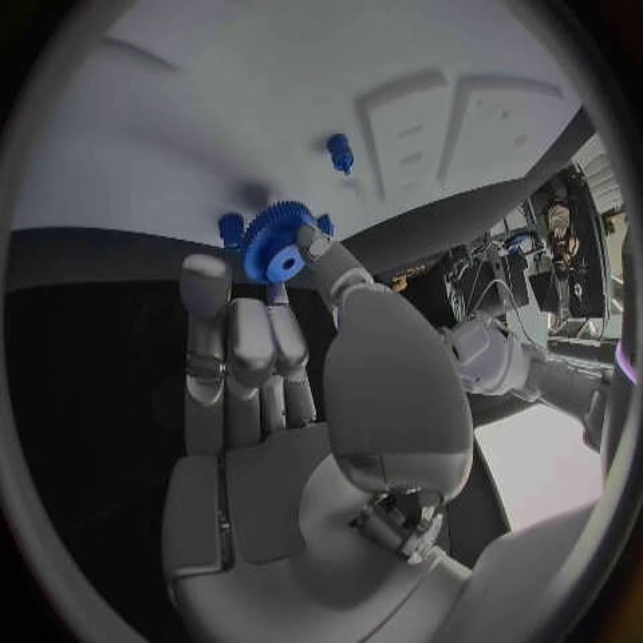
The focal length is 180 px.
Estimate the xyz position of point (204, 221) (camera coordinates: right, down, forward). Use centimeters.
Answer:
(-9.4, -6.6, 12.4)

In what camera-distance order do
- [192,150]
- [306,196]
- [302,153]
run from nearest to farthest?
[192,150], [302,153], [306,196]

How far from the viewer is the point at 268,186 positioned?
4.63 inches

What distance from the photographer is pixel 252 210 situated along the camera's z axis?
0.136m

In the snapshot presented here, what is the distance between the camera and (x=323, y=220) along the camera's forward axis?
0.177 meters

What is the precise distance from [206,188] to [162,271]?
0.143 m

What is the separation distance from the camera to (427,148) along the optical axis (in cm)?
9.8

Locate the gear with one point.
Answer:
[279,247]

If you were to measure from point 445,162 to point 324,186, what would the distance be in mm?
115

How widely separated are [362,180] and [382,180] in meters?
0.018

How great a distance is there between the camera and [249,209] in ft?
0.439

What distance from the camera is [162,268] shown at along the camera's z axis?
16.7 centimetres

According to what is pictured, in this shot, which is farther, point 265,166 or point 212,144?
point 265,166

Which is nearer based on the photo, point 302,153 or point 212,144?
point 212,144

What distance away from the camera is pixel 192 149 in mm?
66

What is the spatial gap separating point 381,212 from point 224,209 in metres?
0.176

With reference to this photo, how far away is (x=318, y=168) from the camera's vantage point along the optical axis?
0.375ft

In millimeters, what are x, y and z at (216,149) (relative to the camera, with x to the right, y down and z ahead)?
(-56, -76, 73)
